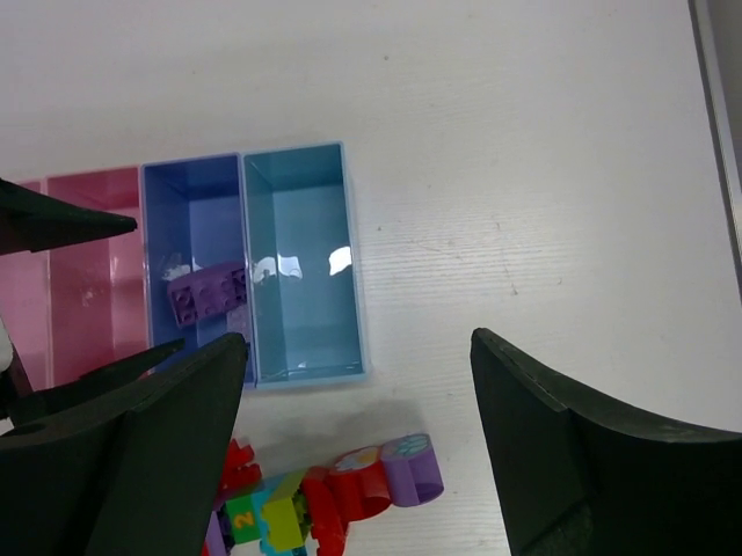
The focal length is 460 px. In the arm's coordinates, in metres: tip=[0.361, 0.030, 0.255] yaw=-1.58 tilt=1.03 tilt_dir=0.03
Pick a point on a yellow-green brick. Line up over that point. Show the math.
Yellow-green brick: pixel (282, 520)
Going straight down, the gripper lands at: (385, 349)
Gap right in the image ≈ -0.065 m
Gap up in the image ≈ -0.110 m
Image right, in the arm's axes = (cos(yaw), sin(yaw)) = (cos(-1.58), sin(-1.58)) = (-0.009, -1.000)
Image up, in the arm's axes = (-sin(yaw), cos(yaw)) = (1.000, -0.009)
Move = gap right × image right + gap up × image up = -0.065 × (-0.009, -1.000) + (-0.110) × (1.000, -0.009) = (-0.109, 0.066) m
Goal = tip + move = (0.361, 0.030) + (-0.109, 0.066) = (0.252, 0.096) m
Distance to move = √((-0.109)² + 0.066²) = 0.127 m
Already lined up (within 0.02 m)? 0.127 ≥ 0.02, so no
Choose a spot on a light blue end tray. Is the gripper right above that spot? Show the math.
Light blue end tray: pixel (300, 207)
Going straight down, the gripper lands at: (385, 349)
Gap right in the image ≈ -0.069 m
Gap up in the image ≈ 0.119 m
Image right, in the arm's axes = (cos(yaw), sin(yaw)) = (cos(-1.58), sin(-1.58)) = (-0.009, -1.000)
Image up, in the arm's axes = (-sin(yaw), cos(yaw)) = (1.000, -0.009)
Move = gap right × image right + gap up × image up = -0.069 × (-0.009, -1.000) + 0.119 × (1.000, -0.009) = (0.120, 0.068) m
Goal = tip + move = (0.361, 0.030) + (0.120, 0.068) = (0.481, 0.098) m
Distance to move = √(0.120² + 0.068²) = 0.138 m
Lined up (within 0.02 m)? 0.138 ≥ 0.02, so no
